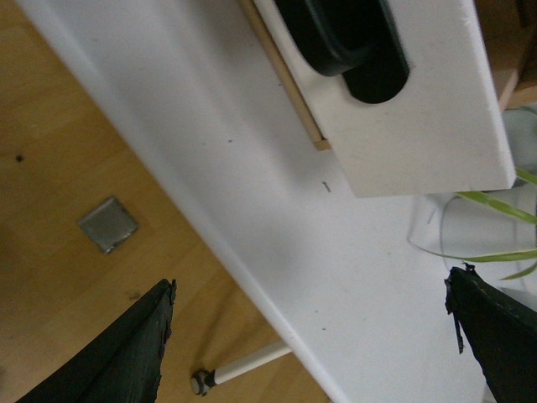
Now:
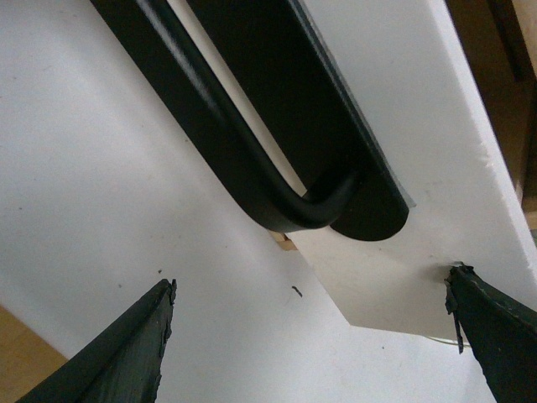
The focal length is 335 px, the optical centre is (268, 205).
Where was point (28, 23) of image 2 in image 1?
out of view
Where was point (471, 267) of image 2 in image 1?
moved
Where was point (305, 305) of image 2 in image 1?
[332, 200]
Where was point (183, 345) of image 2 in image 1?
[244, 201]
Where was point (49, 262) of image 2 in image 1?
[160, 113]
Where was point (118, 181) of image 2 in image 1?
[205, 65]
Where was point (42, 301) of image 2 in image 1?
[155, 140]
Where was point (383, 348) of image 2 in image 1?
[389, 253]
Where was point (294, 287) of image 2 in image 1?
[324, 183]
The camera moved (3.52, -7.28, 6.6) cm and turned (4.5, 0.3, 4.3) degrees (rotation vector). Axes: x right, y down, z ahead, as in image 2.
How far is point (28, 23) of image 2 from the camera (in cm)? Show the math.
Match in image 1: out of view, so can't triangulate
Depth by eye ≈ 19.3 cm
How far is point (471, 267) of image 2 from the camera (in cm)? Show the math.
Match in image 1: it moved, so can't triangulate
Depth by eye ≈ 10.0 cm
